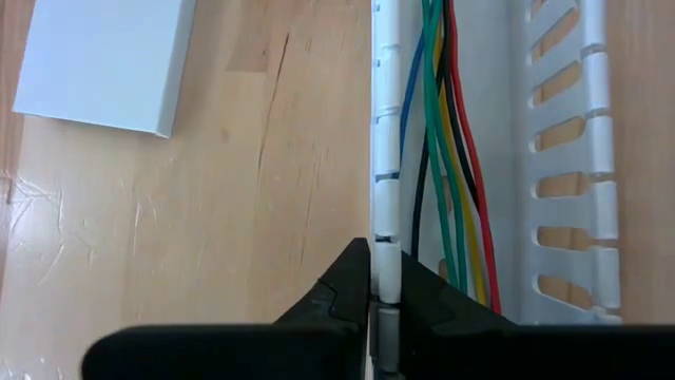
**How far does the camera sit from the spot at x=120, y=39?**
130 mm

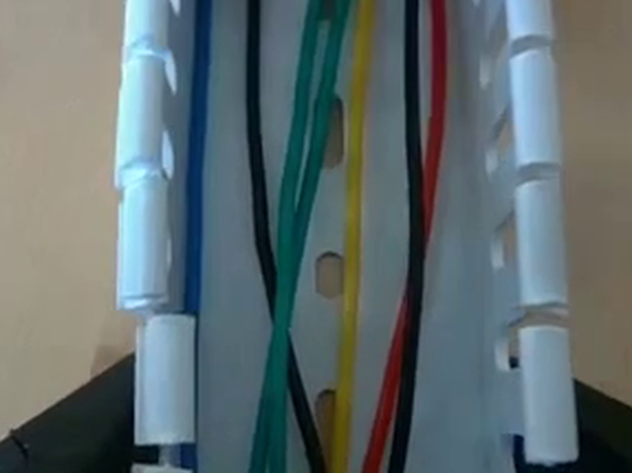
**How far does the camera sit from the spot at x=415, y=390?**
106 mm

